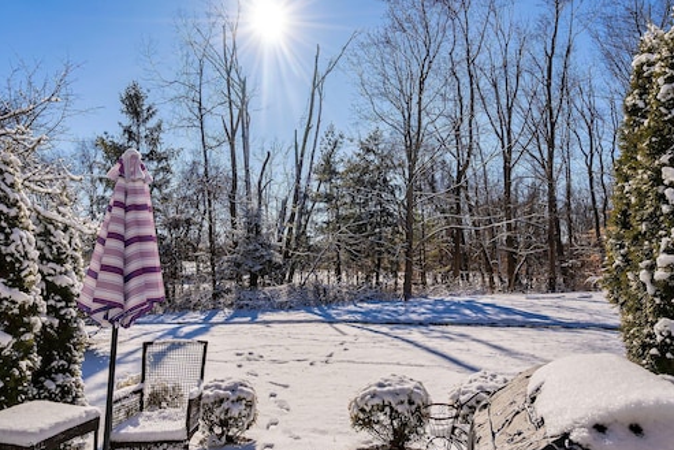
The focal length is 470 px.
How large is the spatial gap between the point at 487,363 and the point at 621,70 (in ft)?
54.4

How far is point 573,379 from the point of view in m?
2.18

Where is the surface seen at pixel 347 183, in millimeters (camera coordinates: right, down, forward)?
(493, -1919, 22235)

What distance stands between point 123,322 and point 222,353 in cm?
553

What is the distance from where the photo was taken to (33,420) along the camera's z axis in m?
3.23

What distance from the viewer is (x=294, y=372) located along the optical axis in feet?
23.0

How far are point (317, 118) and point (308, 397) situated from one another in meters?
16.5

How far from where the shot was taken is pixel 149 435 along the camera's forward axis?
11.4 ft

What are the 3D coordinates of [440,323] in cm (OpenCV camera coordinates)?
(233, 222, 1059)

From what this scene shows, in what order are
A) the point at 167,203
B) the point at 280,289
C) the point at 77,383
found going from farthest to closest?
the point at 167,203 → the point at 280,289 → the point at 77,383

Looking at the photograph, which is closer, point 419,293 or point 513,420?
point 513,420

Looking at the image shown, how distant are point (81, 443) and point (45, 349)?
99 cm

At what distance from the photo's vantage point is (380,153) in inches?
864

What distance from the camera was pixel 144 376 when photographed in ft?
14.4

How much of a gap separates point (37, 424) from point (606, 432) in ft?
11.2

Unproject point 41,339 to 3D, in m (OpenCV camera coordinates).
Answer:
(-2.93, 1.14, 4.57)

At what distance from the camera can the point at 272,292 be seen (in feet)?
51.7

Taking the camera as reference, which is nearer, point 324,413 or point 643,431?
point 643,431

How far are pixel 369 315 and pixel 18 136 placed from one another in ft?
29.0

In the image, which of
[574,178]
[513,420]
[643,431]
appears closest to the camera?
[643,431]

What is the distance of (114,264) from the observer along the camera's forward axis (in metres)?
2.99

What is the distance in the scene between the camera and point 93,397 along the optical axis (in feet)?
18.8

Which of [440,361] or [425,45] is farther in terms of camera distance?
[425,45]
